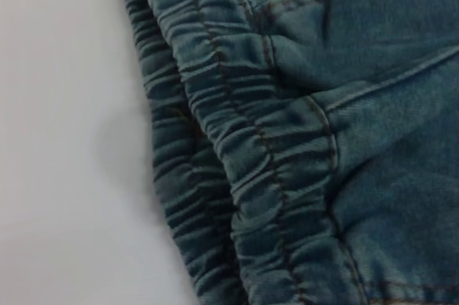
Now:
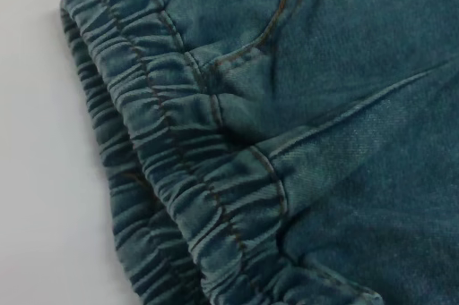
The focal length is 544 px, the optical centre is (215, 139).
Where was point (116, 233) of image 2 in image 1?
[156, 166]
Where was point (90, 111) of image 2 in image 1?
[137, 43]
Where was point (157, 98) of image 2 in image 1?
[208, 34]
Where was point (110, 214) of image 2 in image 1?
[151, 147]
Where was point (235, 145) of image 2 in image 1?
[284, 88]
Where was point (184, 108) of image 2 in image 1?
[235, 45]
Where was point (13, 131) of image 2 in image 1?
[58, 59]
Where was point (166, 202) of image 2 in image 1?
[213, 139]
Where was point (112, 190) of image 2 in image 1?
[155, 122]
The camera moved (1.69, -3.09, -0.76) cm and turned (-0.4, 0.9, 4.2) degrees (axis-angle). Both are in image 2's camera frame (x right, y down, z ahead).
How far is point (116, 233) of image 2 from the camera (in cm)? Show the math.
Same point in image 1: (156, 166)
Lens distortion: small
With the camera's turn undone = (156, 166) rotated by (0.4, -0.9, -4.2) degrees = (149, 167)
Shift in y = 167 - 233 = -66 px
Pixels from centre = 167 - 139 = 28 px
Depth = (focal length * move down - pixels from centre * move ahead) / shift = (544 * (-3.09) - 28 * (-0.76)) / (-66) = (-1680.96 - (-21.28)) / (-66) = -1659.68 / (-66) = 25.1 cm
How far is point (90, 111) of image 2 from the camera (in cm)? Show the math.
Same point in image 1: (137, 43)
Lens distortion: small
With the camera's turn undone = (137, 43) rotated by (0.4, -0.9, -4.2) degrees = (121, 45)
Shift in y = 45 - 111 = -66 px
Pixels from centre = 45 - 139 = -94 px
Depth = (focal length * move down - pixels from centre * move ahead) / shift = (544 * (-3.09) - (-94) * (-0.76)) / (-66) = (-1680.96 - 71.44) / (-66) = -1752.4 / (-66) = 26.6 cm
